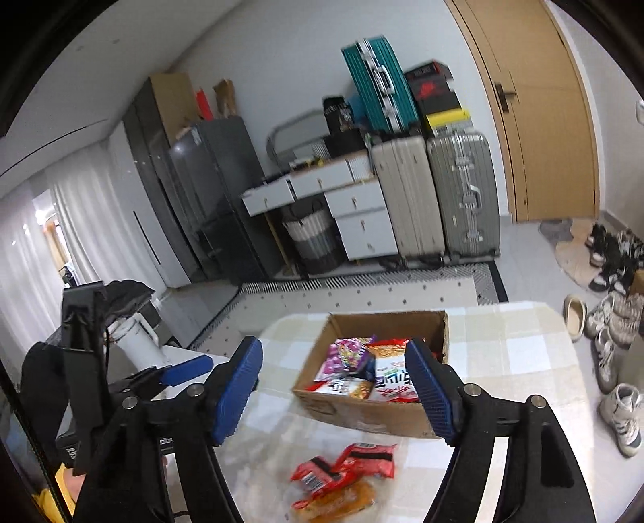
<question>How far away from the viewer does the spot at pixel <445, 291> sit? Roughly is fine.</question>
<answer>Relative to the camera, the spot at pixel <445, 291> sits at a depth of 5 feet.</answer>
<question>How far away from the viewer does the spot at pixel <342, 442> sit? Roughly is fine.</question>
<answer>Relative to the camera, the spot at pixel <342, 442> sits at a depth of 1 foot.</answer>
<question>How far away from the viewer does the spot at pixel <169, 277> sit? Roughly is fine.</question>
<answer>Relative to the camera, the spot at pixel <169, 277> sits at a depth of 10 feet.</answer>
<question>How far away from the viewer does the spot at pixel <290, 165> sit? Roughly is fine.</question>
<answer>Relative to the camera, the spot at pixel <290, 165> sits at a depth of 6 feet.</answer>
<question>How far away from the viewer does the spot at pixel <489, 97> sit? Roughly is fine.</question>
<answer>Relative to the camera, the spot at pixel <489, 97> sits at a depth of 4 feet.</answer>
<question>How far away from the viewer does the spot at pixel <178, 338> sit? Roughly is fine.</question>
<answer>Relative to the camera, the spot at pixel <178, 338> sits at a depth of 6 feet.</answer>
